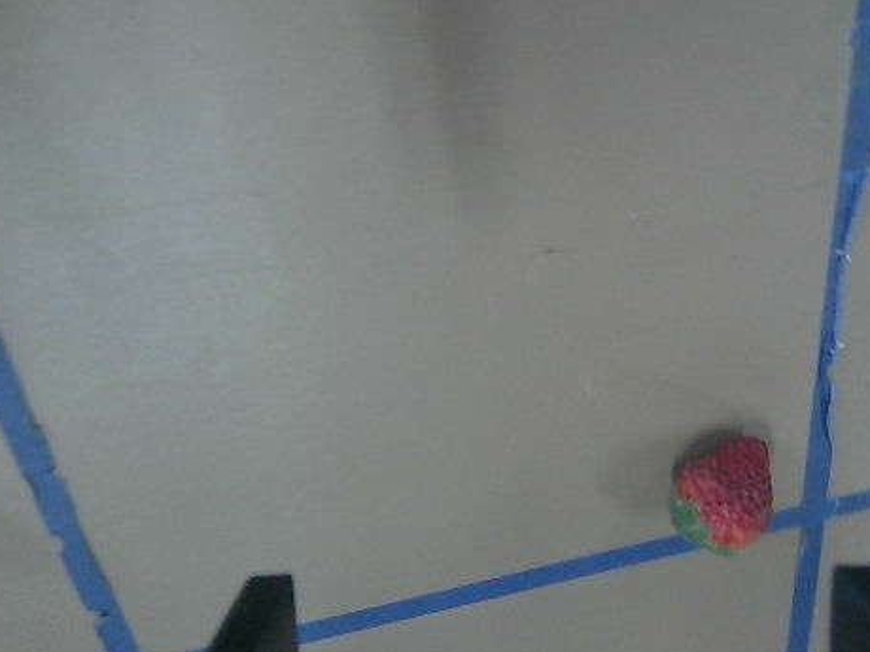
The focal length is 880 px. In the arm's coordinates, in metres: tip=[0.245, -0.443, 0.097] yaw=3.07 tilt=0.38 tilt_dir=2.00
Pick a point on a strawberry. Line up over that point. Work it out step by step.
Strawberry: at (721, 497)
Spot straight below the gripper: (466, 325)
Error right in the image: about 0.074 m
Error up in the image: about -0.060 m
Image right, in the arm's axes = (cos(yaw), sin(yaw)) = (cos(3.07), sin(3.07)) = (-0.997, 0.072)
Image up, in the arm's axes = (-sin(yaw), cos(yaw)) = (-0.072, -0.997)
Move = error right * image right + error up * image up = 0.074 * (-0.997, 0.072) + (-0.060) * (-0.072, -0.997) = (-0.069, 0.065) m
New position = tip + move = (0.245, -0.443) + (-0.069, 0.065) = (0.176, -0.378) m
Distance to move = sqrt((-0.069)^2 + 0.065^2) = 0.095 m
Lined up already (within 0.02 m)? 0.095 >= 0.02, so no
